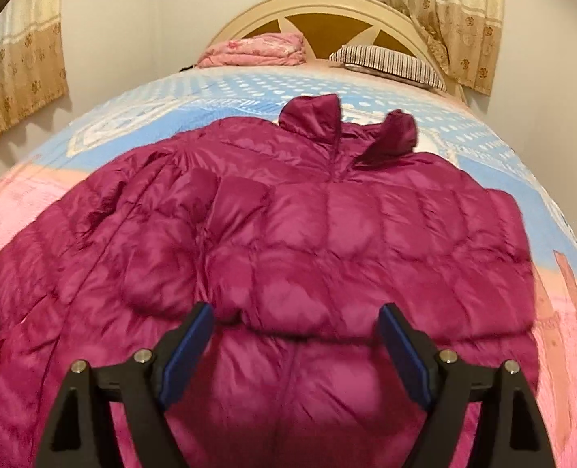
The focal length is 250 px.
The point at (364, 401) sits 10 cm from the camera.
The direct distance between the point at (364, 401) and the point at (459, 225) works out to 17 cm.
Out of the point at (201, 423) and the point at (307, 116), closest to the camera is the point at (201, 423).
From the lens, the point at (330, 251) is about 17 cm away.
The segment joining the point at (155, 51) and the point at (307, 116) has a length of 224 cm.
